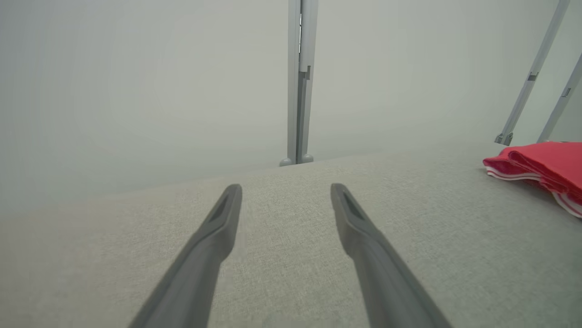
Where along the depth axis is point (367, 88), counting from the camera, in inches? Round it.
26
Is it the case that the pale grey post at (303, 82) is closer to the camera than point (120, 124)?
Nope
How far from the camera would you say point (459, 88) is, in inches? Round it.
31
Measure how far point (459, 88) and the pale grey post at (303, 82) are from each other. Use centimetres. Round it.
60
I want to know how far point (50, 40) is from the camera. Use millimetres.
394
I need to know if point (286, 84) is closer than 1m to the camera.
Yep
